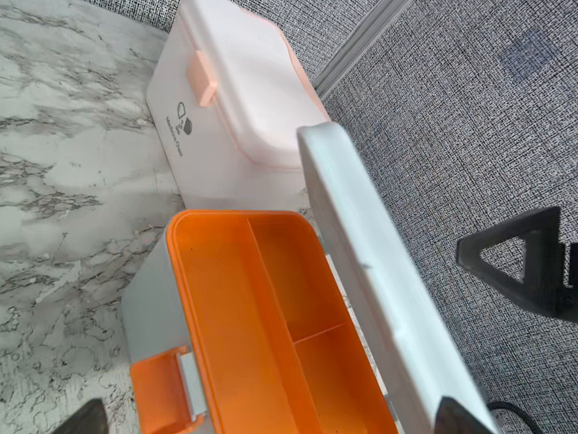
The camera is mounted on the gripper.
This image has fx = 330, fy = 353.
- The orange tray at pixel (256, 336) is how far from the camera? Reply in plain English.
- Looks like 9.5 inches.
- Please report the distance between the lens and the spot at pixel (569, 164). Reply in plain English.
- 23.0 inches.
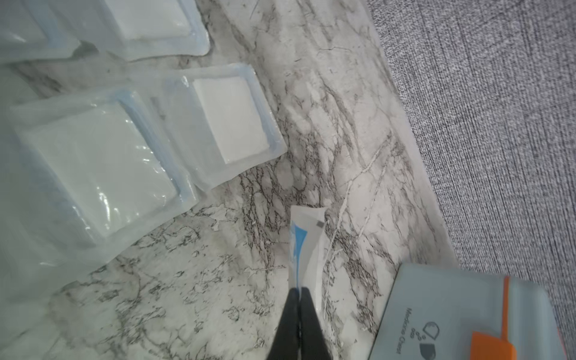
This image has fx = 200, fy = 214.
- The spot at pixel (418, 230) is how far from the camera? Reply in plain English.
- Looks like 15.1 inches.
- Please report the distance between the lens and the spot at pixel (59, 126). Reply in plain English.
- 5.0 inches.
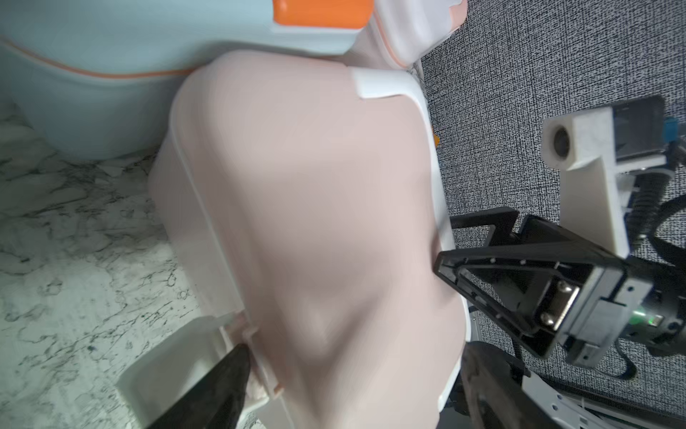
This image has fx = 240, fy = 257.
- The spot at pixel (238, 375) is how far from the camera? Reply in plain English.
- Looks like 3.3 inches.
- Please report the distance between the lens and the spot at pixel (135, 34). Reply in plain English.
- 2.6 inches.
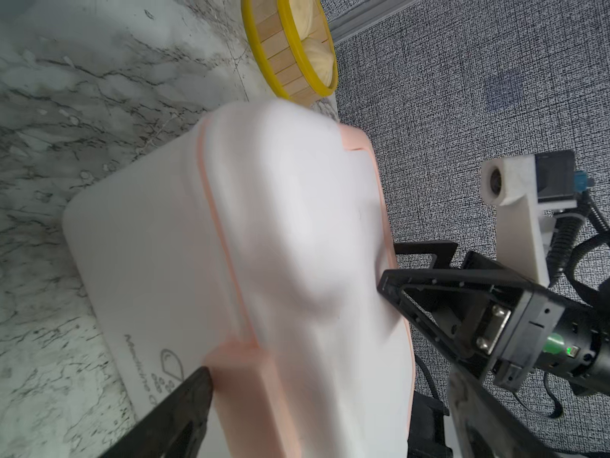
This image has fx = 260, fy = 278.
- The peach latch at pixel (240, 369) is how far from the camera? Reply in plain English.
- Looks like 3.6 inches.
- Please report the distance between the lens and the spot at pixel (273, 199). Reply in plain English.
- 3.4 inches.
